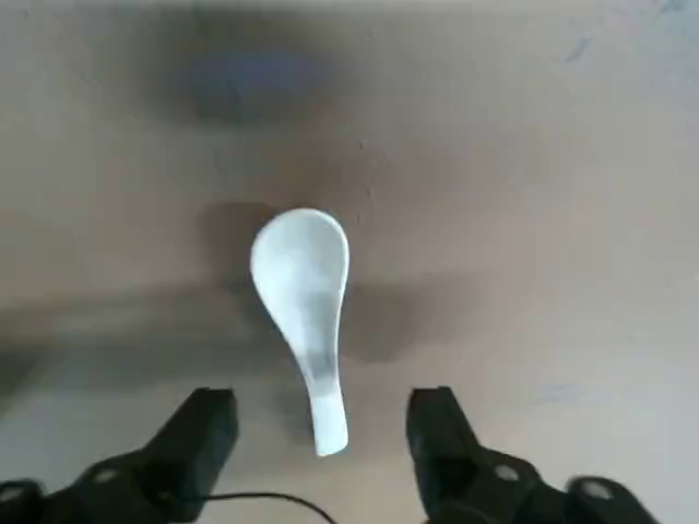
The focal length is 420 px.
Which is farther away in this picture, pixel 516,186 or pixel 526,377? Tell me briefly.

The more distant is pixel 526,377.

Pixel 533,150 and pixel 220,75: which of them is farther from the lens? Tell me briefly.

I think pixel 533,150.

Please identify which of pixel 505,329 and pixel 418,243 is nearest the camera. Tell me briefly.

pixel 418,243

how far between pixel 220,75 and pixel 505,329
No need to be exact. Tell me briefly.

Just about 0.17 meters.

